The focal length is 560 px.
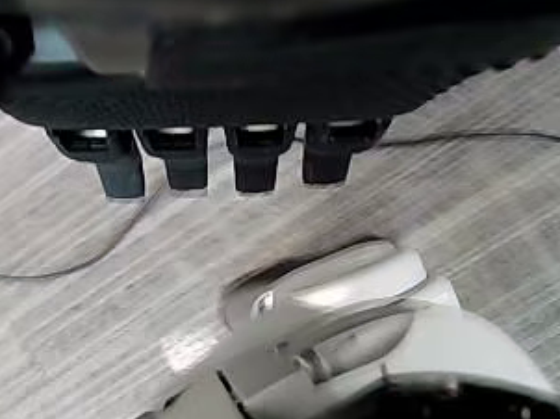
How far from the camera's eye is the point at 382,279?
606 millimetres

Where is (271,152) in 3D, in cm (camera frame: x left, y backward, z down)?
(0.2, -12.2, -1.2)

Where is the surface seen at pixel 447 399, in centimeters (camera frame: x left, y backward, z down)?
(-2.9, -10.0, 3.4)

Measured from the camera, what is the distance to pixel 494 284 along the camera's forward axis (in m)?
0.650

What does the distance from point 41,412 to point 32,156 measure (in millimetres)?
308

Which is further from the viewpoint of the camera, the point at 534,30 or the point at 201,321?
the point at 201,321

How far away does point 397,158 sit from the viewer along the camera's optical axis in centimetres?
64.7

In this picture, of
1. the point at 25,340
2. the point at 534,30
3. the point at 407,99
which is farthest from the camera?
the point at 25,340

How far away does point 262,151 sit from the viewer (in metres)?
0.121

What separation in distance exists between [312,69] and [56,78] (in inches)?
1.15

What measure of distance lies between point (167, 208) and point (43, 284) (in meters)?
0.175

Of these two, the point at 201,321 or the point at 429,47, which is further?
the point at 201,321

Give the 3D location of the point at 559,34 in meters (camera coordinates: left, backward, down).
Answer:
(-0.027, -0.063, -0.017)

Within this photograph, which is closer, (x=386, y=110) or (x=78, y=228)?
(x=386, y=110)

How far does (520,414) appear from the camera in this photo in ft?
0.318

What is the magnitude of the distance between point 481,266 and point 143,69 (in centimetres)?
63.7

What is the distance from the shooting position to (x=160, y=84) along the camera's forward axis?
67 mm

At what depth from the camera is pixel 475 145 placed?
0.649 meters

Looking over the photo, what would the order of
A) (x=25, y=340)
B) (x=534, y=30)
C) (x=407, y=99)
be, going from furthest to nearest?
1. (x=25, y=340)
2. (x=407, y=99)
3. (x=534, y=30)

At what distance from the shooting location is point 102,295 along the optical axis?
63.8cm

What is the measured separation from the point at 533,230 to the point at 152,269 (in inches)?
16.61

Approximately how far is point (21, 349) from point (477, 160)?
56.5 cm

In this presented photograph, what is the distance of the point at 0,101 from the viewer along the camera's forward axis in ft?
0.204
